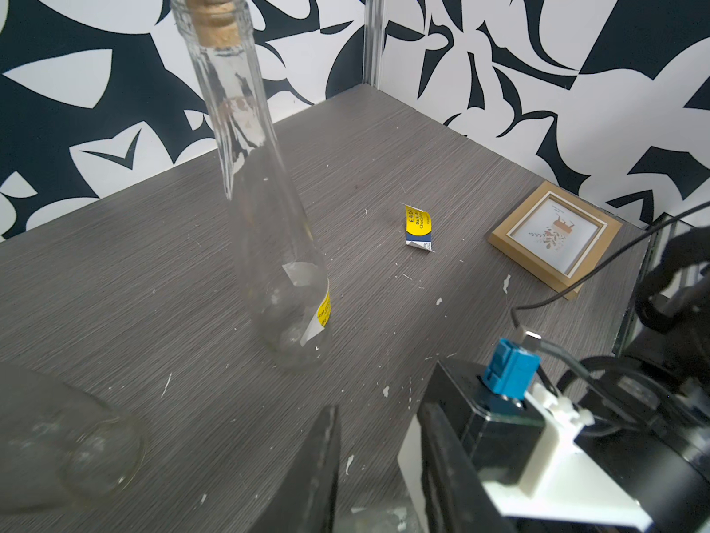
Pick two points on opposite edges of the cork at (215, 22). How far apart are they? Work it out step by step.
True span ≈ 1.7 cm
Endpoints: (193, 25), (236, 20)
Apparent span = √((236 − 193)² + (25 − 20)²) = 43 px
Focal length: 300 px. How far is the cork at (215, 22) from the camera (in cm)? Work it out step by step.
Depth = focal length × true span ÷ apparent span = 300 × 1.7 ÷ 43 = 11.9 cm
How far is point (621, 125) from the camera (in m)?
0.543
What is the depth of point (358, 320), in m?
0.392
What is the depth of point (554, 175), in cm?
66.5
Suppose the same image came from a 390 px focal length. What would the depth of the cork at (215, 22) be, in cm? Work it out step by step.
Depth = focal length × true span ÷ apparent span = 390 × 1.7 ÷ 43 = 15.4 cm
